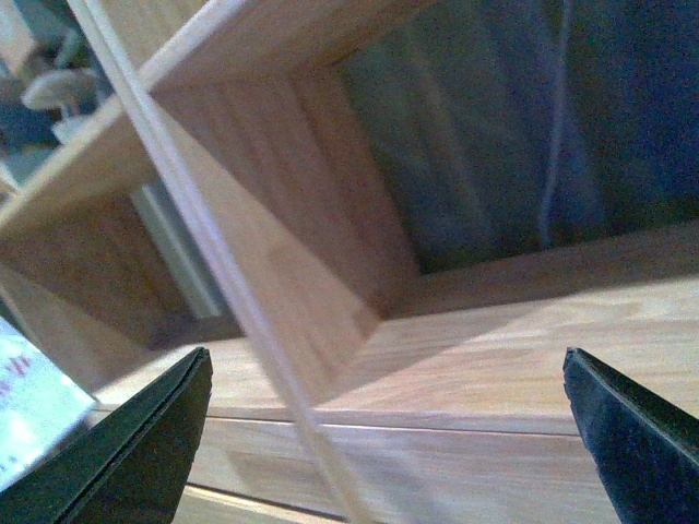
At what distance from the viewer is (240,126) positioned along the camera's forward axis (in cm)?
44.9

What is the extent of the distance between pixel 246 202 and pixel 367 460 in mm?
281

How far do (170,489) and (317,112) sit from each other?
0.55 meters

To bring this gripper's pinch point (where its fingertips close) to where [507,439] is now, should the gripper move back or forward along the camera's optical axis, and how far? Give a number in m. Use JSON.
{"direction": "forward", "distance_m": 0.220}

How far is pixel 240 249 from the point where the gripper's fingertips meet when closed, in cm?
33.7

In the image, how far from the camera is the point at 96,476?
0.204 ft

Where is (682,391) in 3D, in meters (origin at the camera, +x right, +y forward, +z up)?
(0.205, 0.266, -0.077)

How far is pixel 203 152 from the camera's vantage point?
1.318 feet

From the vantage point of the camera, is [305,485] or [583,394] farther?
[305,485]

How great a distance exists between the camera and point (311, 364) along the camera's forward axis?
1.509 ft

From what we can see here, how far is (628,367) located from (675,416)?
274 millimetres

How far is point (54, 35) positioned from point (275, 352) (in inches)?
16.61

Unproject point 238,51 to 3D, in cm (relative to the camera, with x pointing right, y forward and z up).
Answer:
(-9.8, 38.1, 19.0)

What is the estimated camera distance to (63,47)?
1.572 ft

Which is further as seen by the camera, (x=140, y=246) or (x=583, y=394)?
(x=140, y=246)

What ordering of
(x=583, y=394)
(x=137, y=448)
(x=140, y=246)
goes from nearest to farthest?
1. (x=137, y=448)
2. (x=583, y=394)
3. (x=140, y=246)

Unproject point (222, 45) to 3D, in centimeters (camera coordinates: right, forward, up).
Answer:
(-10.3, 34.9, 18.0)

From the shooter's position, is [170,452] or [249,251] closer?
[170,452]

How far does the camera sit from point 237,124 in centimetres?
44.5

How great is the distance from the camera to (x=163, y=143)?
0.38 m

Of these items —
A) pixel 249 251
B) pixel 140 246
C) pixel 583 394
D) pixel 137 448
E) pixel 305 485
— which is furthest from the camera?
pixel 140 246

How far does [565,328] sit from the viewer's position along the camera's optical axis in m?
0.39

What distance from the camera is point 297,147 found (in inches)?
20.37

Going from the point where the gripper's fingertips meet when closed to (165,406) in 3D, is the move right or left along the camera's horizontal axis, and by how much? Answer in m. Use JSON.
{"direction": "left", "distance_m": 0.041}

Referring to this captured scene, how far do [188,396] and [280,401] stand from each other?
1.325 ft

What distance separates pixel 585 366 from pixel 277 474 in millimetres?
524

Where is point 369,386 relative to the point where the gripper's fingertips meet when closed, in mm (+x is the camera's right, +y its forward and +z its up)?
(12, 334, -97)
